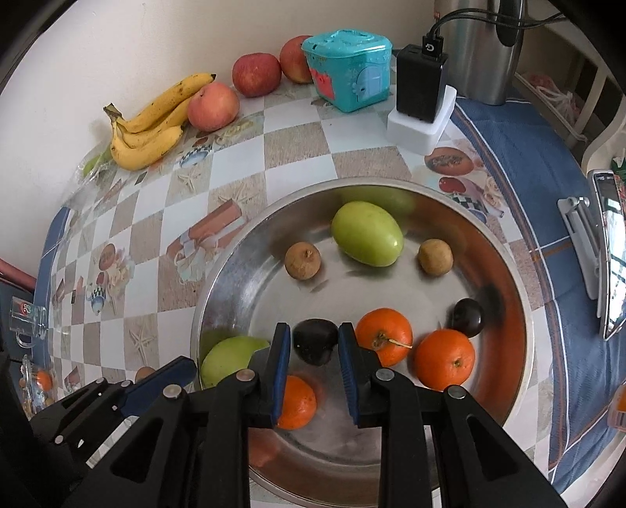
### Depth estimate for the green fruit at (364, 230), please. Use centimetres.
About 14.4 centimeters

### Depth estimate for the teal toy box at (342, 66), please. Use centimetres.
About 16.8 centimeters

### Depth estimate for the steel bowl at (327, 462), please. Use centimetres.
About 13.0 centimeters

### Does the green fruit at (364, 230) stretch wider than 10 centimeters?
No

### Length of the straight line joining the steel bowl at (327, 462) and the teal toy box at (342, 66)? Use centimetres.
About 33.5 centimeters

